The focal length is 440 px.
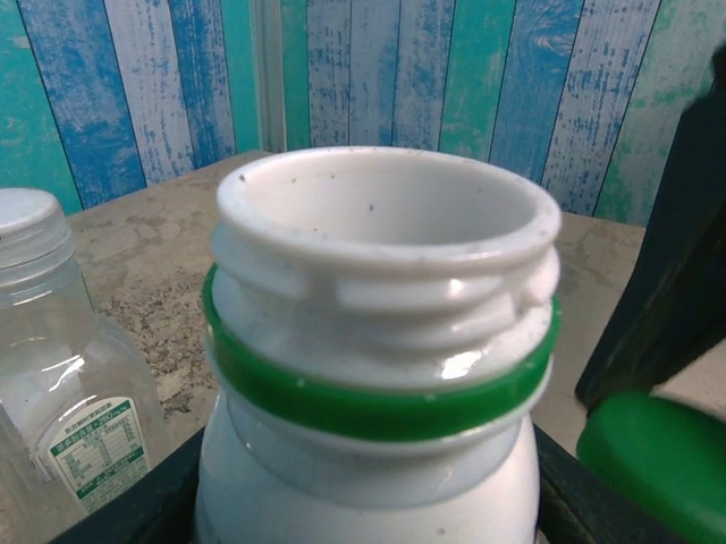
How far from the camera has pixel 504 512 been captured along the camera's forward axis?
0.063 metres

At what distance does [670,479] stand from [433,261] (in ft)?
0.232

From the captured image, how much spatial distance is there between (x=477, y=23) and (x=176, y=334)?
0.553 metres

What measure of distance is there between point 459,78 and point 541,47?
0.375ft

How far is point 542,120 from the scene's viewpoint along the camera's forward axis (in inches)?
24.13

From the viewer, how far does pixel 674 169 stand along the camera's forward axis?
3.99 inches

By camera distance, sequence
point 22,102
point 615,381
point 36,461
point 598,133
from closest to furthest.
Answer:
point 615,381 < point 36,461 < point 22,102 < point 598,133

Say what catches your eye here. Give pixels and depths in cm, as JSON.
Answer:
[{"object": "white bottle", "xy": [374, 340], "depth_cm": 5.1}, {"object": "green cap", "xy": [652, 465], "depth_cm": 8.3}]

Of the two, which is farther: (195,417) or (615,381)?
(195,417)

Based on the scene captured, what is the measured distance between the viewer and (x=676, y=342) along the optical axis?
11.3 centimetres

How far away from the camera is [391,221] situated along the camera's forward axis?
0.284 feet

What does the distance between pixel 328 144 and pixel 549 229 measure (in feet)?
2.530

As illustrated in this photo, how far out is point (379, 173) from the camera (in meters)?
0.084

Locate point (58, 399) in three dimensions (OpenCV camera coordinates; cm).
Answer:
(-10.7, 4.4, 15.3)

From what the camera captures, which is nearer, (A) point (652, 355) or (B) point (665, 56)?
(A) point (652, 355)

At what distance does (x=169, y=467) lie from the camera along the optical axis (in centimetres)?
6.6

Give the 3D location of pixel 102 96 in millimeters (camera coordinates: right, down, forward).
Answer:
(-319, -214, 533)

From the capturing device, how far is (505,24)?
582 millimetres
